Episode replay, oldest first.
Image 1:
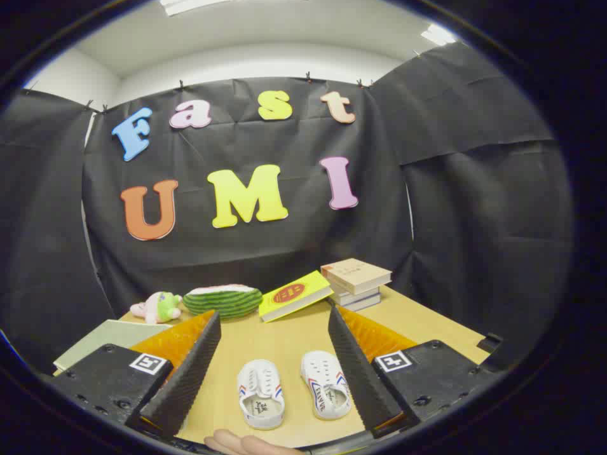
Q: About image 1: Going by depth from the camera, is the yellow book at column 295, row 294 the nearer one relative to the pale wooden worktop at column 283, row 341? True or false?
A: False
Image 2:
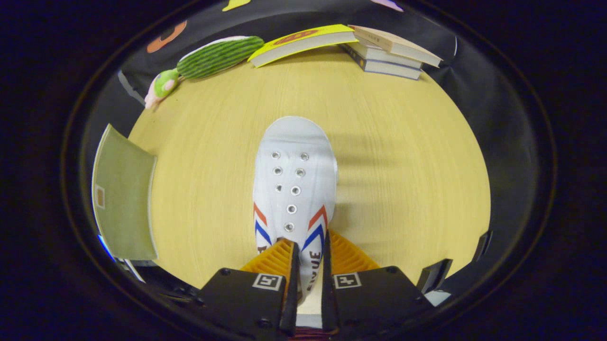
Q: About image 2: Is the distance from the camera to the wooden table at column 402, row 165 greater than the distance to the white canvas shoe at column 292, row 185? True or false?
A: True
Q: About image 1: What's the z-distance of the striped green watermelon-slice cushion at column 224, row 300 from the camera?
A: 62.0 cm
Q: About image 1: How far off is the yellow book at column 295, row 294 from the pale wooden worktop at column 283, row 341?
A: 21.1 cm
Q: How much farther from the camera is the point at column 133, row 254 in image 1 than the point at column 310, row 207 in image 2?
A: 64.3 cm
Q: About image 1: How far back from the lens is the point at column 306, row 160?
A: 103.8 cm
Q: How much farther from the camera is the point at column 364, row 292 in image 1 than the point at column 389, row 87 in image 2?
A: 39.1 cm
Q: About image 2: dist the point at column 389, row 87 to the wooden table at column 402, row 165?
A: 21.2 cm
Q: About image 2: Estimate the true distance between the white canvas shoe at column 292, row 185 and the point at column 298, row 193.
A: 0.9 cm
